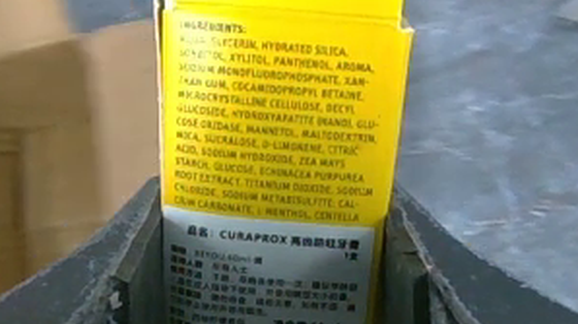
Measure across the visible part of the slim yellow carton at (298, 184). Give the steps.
Physical size ≈ 3.5 cm
Edge pixels: (164, 183), (391, 186)
Size in the image = sqrt((391 - 164)^2 + (186 - 183)^2) = 227 px
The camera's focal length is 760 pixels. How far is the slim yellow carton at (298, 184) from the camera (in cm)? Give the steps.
Depth = focal length * physical size / size in the image = 760 * 3.5 / 227 = 11.7 cm
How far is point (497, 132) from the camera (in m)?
0.41
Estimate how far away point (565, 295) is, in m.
0.38
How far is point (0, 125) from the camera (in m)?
0.36
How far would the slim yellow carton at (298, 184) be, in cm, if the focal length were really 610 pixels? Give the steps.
Depth = focal length * physical size / size in the image = 610 * 3.5 / 227 = 9.4 cm
